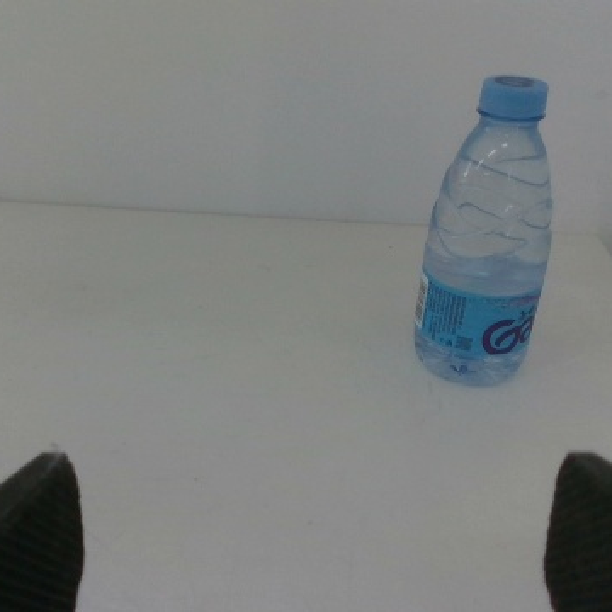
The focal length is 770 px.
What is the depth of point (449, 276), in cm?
40.5
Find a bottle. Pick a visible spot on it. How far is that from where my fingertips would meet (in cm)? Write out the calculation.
Where the fingertips would meet: pixel (318, 509), depth ≈ 11.9 cm
Bottle: pixel (485, 238), depth ≈ 38.8 cm
Ahead = object depth - fingertip depth = 38.8 - 11.9 = 26.9 cm
Right of the fingertips ≈ 9.9 cm
Down from the fingertips ≈ -6.4 cm
Distance = √(ahead² + right² + down²) = √(26.9² + 9.9² + (-6.4)²) = 29.4 cm
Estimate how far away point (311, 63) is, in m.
0.574
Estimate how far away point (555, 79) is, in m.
0.567
